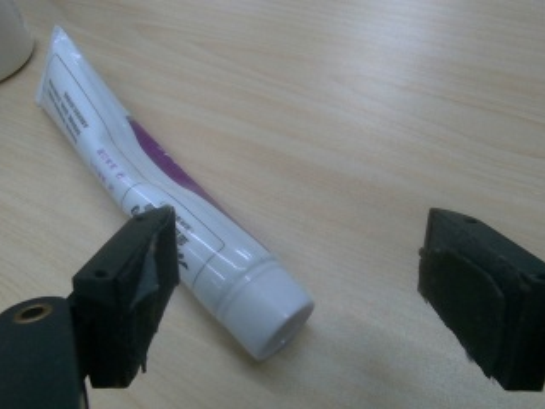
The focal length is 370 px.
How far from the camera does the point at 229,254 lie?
123 mm

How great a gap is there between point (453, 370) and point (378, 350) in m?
0.026

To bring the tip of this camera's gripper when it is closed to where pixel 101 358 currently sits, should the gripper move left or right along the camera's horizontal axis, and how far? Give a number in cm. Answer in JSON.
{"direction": "left", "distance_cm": 3.8}

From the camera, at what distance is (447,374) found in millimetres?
130

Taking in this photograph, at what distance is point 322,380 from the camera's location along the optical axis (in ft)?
0.429

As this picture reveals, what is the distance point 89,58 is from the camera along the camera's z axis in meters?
0.236

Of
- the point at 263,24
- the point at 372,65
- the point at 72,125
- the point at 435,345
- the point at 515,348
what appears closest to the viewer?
the point at 515,348

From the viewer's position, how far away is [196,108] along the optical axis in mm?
207

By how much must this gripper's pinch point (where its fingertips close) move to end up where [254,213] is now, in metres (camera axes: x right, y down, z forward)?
(-0.015, -0.002, 0.056)

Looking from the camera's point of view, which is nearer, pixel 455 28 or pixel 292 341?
pixel 292 341

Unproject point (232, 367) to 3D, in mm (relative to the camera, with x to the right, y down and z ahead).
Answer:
(-14, 59, 134)

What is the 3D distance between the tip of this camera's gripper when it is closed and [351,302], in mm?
52

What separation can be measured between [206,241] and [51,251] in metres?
0.084

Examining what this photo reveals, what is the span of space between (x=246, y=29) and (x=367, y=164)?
13.2 centimetres

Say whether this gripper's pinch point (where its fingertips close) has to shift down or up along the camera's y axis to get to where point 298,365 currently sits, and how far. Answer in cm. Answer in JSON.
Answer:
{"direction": "down", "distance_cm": 5.2}

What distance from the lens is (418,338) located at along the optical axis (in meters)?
0.137

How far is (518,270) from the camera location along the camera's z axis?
66mm

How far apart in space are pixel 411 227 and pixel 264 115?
0.096 meters

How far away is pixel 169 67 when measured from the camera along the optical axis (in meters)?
0.227

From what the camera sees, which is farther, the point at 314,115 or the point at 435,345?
the point at 314,115

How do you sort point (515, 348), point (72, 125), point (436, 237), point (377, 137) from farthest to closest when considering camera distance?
point (377, 137) → point (72, 125) → point (436, 237) → point (515, 348)

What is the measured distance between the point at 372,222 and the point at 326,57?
0.116 meters

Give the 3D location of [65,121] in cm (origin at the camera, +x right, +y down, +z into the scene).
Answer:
(-9.5, -3.8, 16.6)

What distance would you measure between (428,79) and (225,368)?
18.5cm

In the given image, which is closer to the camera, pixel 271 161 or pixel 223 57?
pixel 271 161

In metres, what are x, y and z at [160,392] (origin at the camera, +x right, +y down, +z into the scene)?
(-0.040, 0.067, 0.130)

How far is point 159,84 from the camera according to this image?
21.9 centimetres
